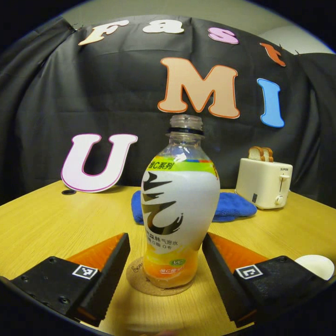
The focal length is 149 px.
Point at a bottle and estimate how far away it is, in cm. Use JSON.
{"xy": [180, 205], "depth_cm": 9.0}
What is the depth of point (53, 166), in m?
0.561
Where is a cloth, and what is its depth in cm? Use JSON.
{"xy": [230, 207], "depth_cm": 33.7}
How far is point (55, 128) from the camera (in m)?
0.530
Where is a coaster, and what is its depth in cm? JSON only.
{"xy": [143, 282], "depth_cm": 13.4}
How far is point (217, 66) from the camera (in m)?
0.519
